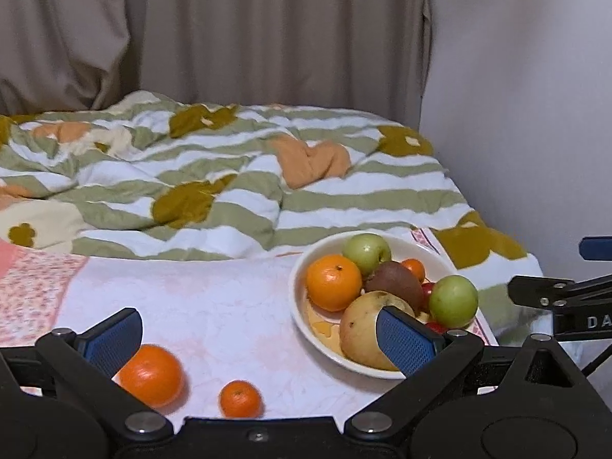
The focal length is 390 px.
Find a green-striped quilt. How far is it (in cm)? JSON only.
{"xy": [151, 175], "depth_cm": 94.2}
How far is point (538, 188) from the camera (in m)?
0.779
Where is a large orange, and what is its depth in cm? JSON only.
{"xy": [334, 278], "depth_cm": 37.2}
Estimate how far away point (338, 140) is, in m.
1.078
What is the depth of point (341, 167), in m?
0.987
